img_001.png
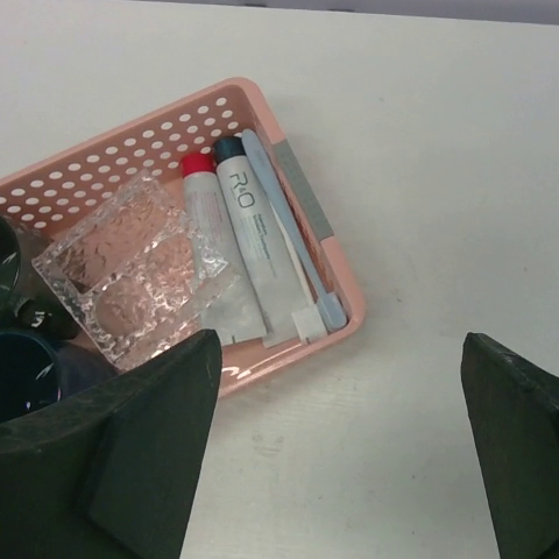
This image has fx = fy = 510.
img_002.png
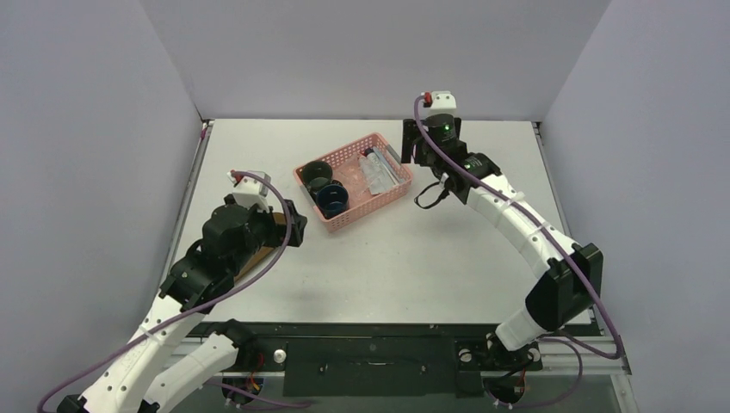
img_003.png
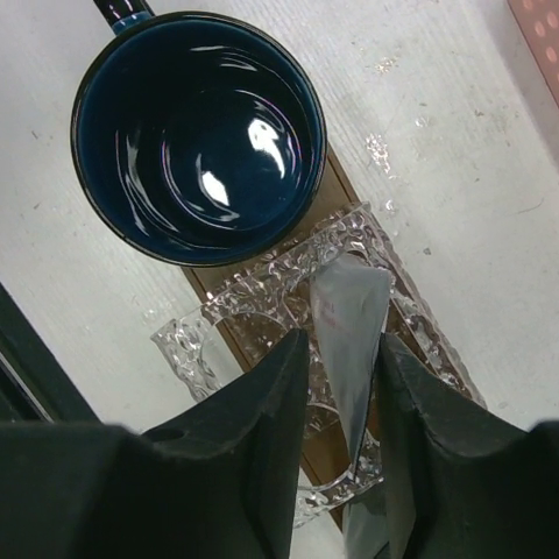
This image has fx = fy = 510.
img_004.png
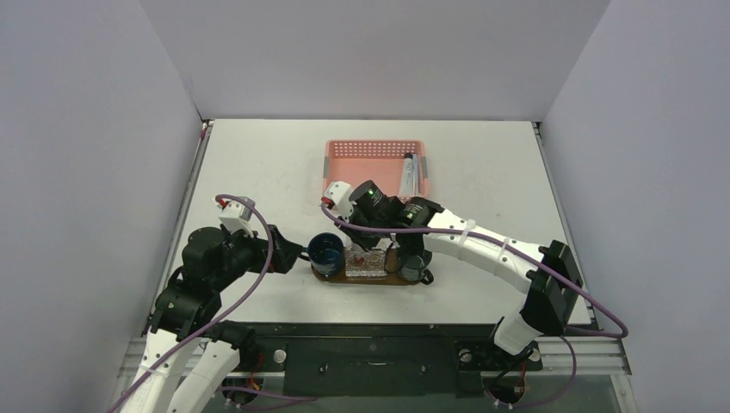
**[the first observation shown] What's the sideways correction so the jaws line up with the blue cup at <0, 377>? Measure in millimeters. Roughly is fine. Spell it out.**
two hundred forty-three millimetres to the left

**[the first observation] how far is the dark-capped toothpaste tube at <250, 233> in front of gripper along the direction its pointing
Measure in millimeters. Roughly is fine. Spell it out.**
two hundred four millimetres

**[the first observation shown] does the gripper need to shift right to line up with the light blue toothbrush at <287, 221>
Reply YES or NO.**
NO

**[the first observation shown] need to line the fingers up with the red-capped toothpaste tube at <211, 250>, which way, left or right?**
left

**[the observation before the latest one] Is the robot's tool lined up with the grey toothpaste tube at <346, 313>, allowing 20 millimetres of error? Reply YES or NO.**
YES

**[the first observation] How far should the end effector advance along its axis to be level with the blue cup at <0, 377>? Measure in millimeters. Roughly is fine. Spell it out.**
ninety-two millimetres

